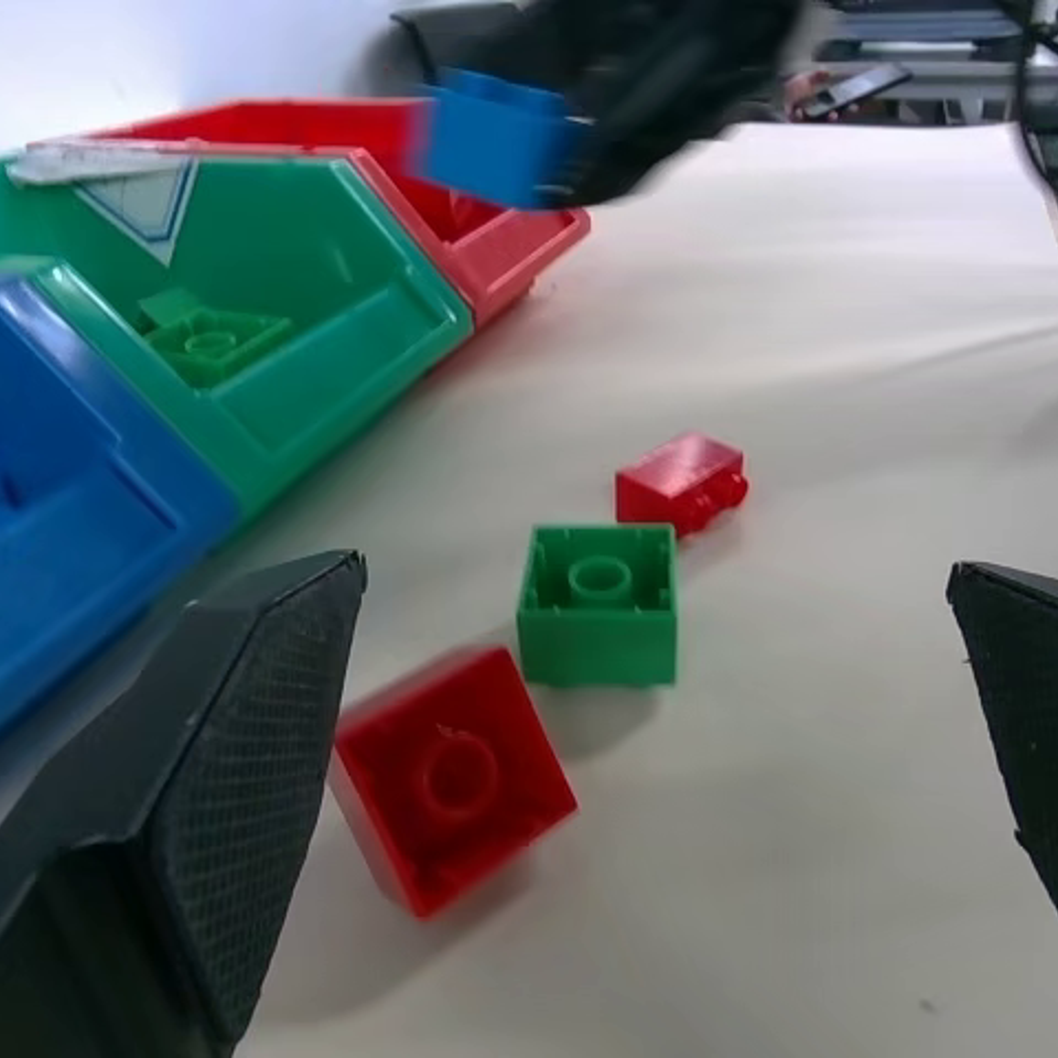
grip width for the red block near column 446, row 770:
0.035m
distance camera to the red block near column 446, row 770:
0.143m
